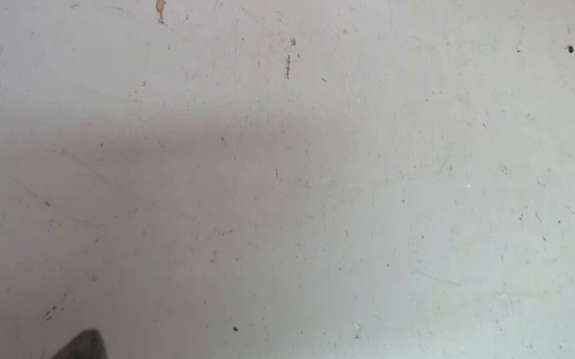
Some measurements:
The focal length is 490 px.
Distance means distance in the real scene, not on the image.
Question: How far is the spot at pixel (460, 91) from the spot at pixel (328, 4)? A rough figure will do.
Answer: About 8 centimeters.

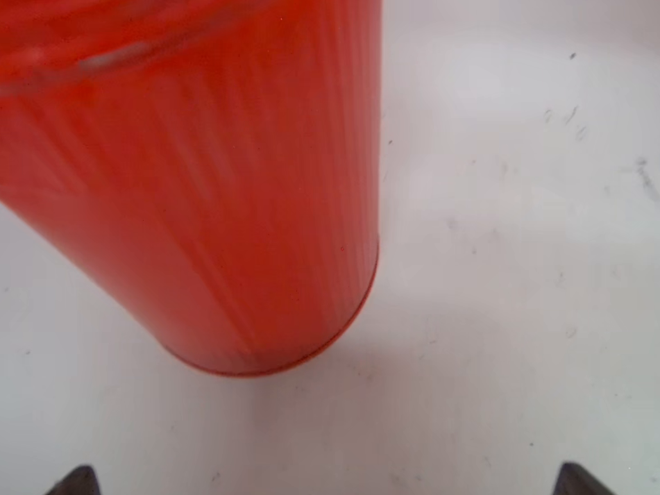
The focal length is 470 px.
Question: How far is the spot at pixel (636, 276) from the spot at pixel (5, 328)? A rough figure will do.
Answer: About 26 centimeters.

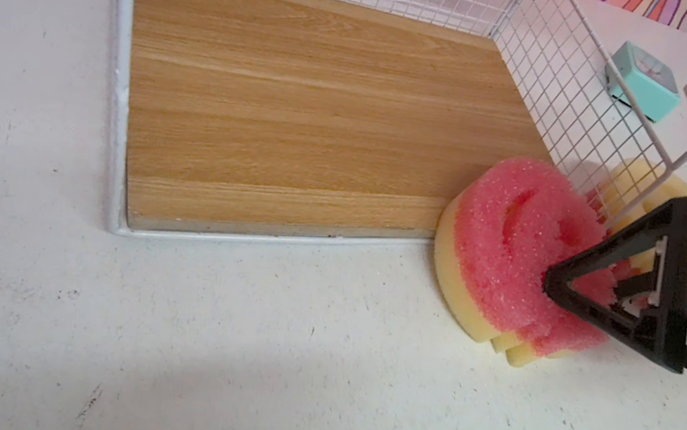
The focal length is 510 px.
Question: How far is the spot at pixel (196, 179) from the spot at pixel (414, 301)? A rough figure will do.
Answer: About 13 centimeters.

